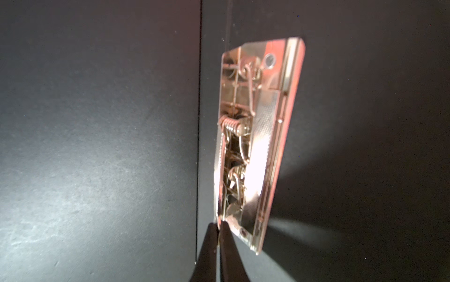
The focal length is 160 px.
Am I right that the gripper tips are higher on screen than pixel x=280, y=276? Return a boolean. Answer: true
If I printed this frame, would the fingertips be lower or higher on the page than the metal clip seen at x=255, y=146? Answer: lower
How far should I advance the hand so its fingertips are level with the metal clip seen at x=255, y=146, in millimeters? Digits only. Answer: 7
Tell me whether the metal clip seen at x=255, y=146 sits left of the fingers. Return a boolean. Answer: false
